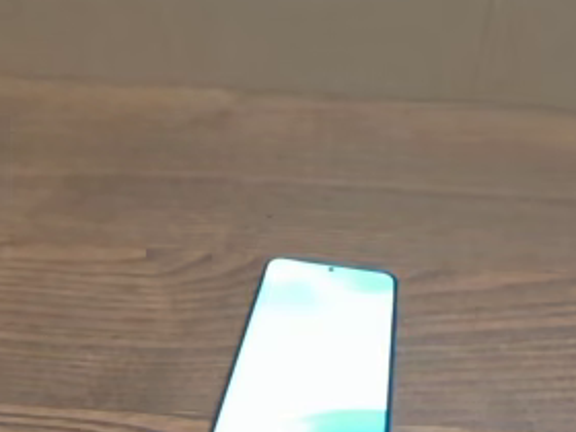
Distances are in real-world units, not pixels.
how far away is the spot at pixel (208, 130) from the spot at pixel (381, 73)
0.170m
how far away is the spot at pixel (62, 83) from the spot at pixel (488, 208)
0.389m
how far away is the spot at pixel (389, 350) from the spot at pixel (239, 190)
0.179m
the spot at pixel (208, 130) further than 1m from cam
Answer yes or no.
no
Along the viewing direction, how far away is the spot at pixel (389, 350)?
0.332m
